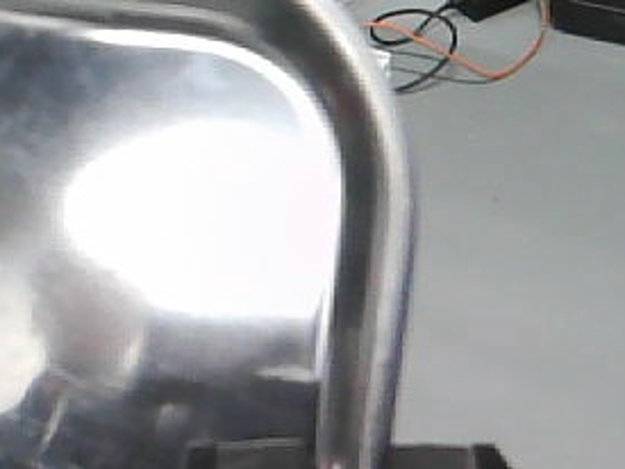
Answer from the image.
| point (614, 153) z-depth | 183 cm. |
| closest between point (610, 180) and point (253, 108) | Point (253, 108). |
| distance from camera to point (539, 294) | 170 cm. |
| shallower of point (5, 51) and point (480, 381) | Point (5, 51). |
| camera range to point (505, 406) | 163 cm. |
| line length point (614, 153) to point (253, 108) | 174 cm. |
